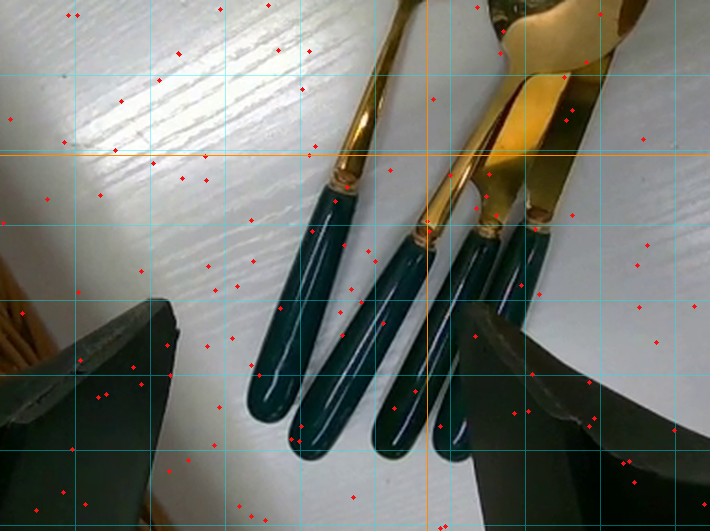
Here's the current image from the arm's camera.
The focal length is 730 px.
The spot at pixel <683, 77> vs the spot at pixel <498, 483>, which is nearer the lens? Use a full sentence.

Looking at the spot at pixel <683, 77> and the spot at pixel <498, 483>, the camera sits closer to the spot at pixel <498, 483>.

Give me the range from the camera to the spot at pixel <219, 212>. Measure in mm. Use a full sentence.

The distance between the lens and the spot at pixel <219, 212> is 219 mm.

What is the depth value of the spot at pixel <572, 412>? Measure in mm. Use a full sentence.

The distance between the lens and the spot at pixel <572, 412> is 89 mm.

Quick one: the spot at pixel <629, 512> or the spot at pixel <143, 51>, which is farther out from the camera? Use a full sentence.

Of the spot at pixel <143, 51> and the spot at pixel <629, 512>, the more remote from the camera is the spot at pixel <143, 51>.

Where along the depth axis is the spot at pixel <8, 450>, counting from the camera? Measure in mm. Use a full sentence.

From the look of it, the spot at pixel <8, 450> is 78 mm from the camera.

